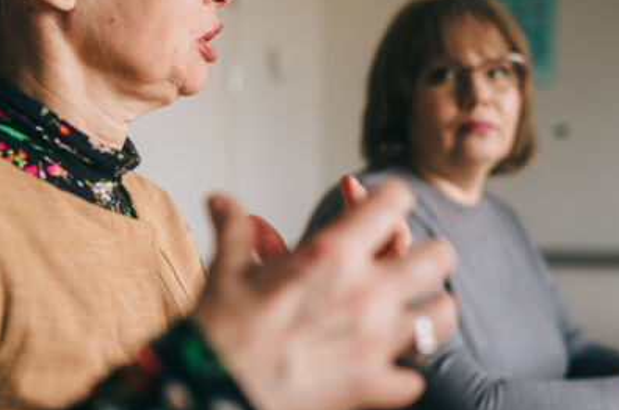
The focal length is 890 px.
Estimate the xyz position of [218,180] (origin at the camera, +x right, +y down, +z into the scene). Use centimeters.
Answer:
(-34, -9, 346)

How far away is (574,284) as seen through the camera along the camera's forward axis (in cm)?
357

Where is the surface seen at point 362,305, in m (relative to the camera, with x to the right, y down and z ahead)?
(0.03, 0.05, 0.46)

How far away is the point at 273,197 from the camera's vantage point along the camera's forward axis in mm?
3802

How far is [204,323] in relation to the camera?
449mm

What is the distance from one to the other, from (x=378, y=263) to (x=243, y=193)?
10.2 ft

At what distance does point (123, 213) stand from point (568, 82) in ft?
9.57

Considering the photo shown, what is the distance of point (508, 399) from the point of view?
1236 millimetres

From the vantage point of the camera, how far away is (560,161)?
11.7 ft

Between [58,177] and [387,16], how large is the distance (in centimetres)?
322

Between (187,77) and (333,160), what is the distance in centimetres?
315

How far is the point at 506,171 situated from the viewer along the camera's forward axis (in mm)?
2042

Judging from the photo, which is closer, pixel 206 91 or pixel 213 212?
pixel 213 212

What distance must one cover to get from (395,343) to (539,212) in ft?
10.8

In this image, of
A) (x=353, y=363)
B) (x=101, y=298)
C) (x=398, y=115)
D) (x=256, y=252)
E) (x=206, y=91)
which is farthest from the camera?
(x=206, y=91)

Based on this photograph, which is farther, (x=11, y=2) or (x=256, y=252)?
(x=11, y=2)

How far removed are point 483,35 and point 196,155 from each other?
5.78 feet

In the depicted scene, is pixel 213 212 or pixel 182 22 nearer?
pixel 213 212

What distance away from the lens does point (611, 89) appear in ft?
11.4

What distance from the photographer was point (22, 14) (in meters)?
0.91

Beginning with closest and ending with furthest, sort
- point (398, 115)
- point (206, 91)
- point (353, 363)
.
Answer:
point (353, 363) < point (398, 115) < point (206, 91)

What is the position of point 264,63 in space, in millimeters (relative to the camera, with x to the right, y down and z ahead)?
(-185, -583, 3688)

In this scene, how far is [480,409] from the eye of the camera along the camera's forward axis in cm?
124
